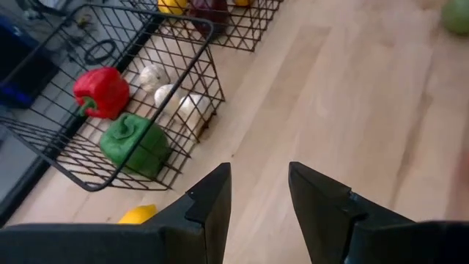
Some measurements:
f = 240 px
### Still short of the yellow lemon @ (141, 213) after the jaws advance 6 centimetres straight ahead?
yes

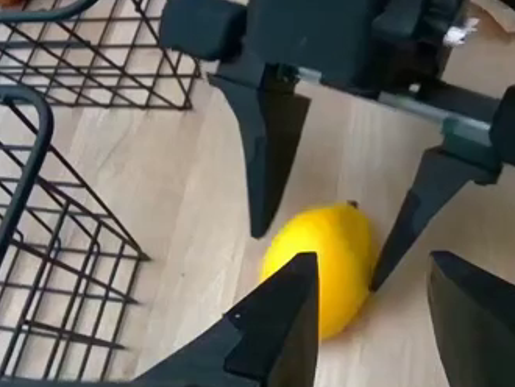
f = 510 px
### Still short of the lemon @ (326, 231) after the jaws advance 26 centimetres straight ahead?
no

